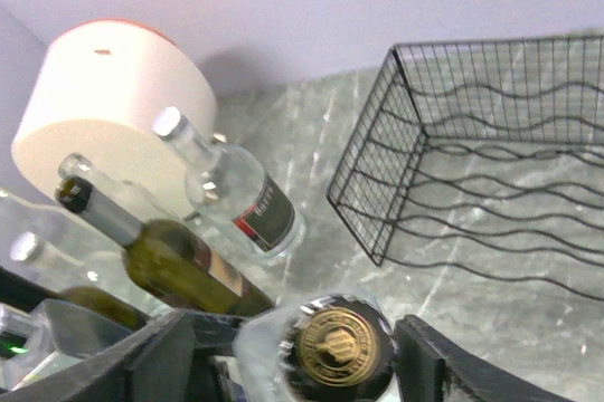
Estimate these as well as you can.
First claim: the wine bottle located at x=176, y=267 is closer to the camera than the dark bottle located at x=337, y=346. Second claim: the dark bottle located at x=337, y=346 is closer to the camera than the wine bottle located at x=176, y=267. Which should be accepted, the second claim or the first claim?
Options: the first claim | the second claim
the second claim
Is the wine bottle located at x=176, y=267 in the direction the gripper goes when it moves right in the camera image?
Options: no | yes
no
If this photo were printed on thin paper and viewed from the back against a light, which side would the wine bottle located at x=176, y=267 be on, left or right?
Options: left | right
right
